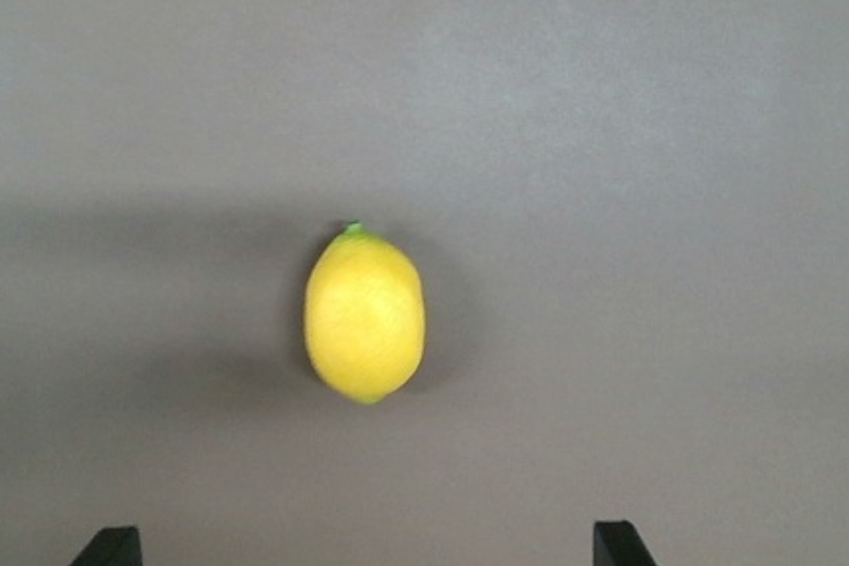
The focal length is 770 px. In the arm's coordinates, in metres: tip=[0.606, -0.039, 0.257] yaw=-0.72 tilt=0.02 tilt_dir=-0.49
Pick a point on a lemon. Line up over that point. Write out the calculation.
Lemon: pixel (365, 301)
Going straight down, the gripper lands at: (387, 330)
Error right in the image ≈ -0.010 m
Error up in the image ≈ 0.013 m
Image right, in the arm's axes = (cos(yaw), sin(yaw)) = (cos(-0.72), sin(-0.72)) = (0.752, -0.659)
Image up, in the arm's axes = (-sin(yaw), cos(yaw)) = (0.659, 0.752)
Move = error right * image right + error up * image up = -0.010 * (0.752, -0.659) + 0.013 * (0.659, 0.752) = (0.001, 0.016) m
New position = tip + move = (0.606, -0.039) + (0.001, 0.016) = (0.607, -0.023) m
Distance to move = sqrt(0.001^2 + 0.016^2) = 0.016 m
Lined up before the move (within 0.02 m)? 0.016 < 0.02, so yes
